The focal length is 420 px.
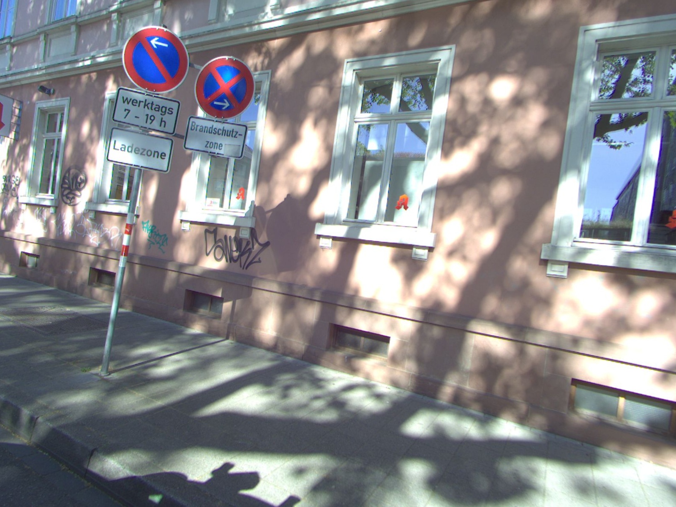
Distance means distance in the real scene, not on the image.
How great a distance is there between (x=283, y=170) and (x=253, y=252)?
1.13m

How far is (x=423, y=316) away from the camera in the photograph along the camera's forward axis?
14.5 ft

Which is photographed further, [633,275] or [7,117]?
[7,117]

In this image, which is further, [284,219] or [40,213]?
[40,213]

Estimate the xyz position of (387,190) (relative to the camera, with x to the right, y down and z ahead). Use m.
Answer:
(0.59, -0.72, 5.01)

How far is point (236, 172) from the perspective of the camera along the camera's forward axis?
20.8 feet

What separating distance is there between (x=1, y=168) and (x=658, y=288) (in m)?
12.0

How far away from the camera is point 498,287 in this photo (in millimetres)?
4213

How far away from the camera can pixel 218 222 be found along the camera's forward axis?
5.92 m

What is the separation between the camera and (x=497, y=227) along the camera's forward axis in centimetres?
427

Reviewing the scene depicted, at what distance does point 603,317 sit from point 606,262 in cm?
47

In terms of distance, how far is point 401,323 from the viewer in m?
4.53

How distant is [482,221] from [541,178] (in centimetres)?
65

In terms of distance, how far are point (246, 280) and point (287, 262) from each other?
63cm

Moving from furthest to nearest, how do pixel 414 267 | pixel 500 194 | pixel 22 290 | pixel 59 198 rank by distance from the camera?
pixel 59 198
pixel 22 290
pixel 414 267
pixel 500 194

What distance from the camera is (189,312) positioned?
6.11m

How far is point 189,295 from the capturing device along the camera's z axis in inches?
243

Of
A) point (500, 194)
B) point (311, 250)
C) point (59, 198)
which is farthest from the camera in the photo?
point (59, 198)

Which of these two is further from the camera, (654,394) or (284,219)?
(284,219)

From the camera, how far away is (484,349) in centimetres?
415

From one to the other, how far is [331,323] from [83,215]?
18.4 ft

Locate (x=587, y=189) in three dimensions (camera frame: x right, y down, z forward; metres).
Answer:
(2.35, -0.58, 4.07)

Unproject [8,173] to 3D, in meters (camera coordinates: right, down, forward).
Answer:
(-7.42, -1.74, 9.07)
